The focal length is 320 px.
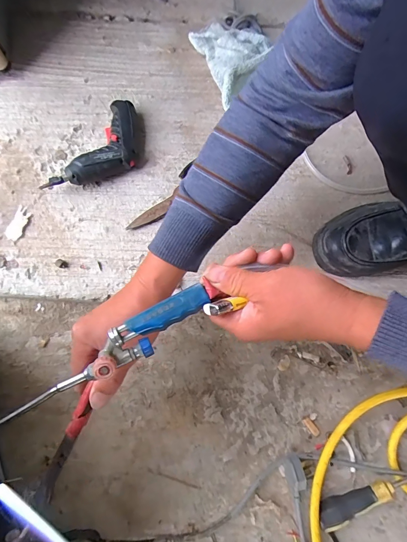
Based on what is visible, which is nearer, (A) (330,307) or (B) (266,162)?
(A) (330,307)

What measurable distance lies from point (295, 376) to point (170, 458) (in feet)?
0.705

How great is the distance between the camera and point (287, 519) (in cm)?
43.7

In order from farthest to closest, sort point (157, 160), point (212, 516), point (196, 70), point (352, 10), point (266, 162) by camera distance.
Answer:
point (196, 70) > point (157, 160) > point (212, 516) > point (266, 162) > point (352, 10)

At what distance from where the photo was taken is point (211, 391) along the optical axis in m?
0.482

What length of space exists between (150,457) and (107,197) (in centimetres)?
40.4

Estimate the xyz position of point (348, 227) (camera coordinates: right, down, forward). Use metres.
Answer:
(0.216, -0.064, 0.478)

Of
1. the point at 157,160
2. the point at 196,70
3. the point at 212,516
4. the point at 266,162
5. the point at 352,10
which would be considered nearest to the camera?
the point at 352,10

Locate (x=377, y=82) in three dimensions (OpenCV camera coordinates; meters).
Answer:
(0.099, -0.108, 0.184)

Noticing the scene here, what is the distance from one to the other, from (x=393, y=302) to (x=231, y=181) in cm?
18.4

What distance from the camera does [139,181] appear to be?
0.549m

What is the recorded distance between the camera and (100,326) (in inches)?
13.16

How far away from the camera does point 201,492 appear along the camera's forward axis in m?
0.441

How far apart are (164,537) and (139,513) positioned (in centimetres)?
4.4

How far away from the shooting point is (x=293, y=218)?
539mm

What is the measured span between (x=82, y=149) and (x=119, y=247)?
0.646 feet

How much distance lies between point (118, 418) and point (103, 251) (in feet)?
0.831

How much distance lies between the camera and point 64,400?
47.3 centimetres

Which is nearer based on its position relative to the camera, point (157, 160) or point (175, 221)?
point (175, 221)

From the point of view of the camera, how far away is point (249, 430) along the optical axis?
0.465 m

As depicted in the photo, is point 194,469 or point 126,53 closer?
point 194,469

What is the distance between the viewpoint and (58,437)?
45.6 cm

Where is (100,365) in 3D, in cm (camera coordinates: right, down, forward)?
(-8.1, 7.5, 25.4)
